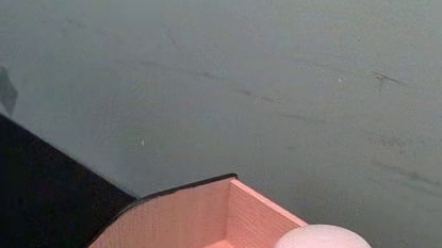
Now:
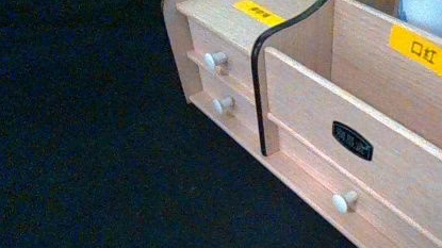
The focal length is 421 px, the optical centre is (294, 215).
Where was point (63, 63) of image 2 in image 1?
out of view
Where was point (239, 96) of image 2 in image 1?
out of view
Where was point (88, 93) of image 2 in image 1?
out of view
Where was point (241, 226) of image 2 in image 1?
out of view
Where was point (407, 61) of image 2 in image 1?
out of view
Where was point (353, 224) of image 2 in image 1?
out of view
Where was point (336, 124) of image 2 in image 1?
out of view
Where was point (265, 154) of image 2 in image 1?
out of view
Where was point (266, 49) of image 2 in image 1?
out of view
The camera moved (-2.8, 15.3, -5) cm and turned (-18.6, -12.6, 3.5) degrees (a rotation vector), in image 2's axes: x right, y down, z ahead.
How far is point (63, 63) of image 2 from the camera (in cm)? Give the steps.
In image 1: out of view, so can't triangulate
Estimated depth ~ 42.4 cm
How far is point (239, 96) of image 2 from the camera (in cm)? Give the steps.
In image 1: out of view, so can't triangulate
Estimated depth ~ 31.4 cm
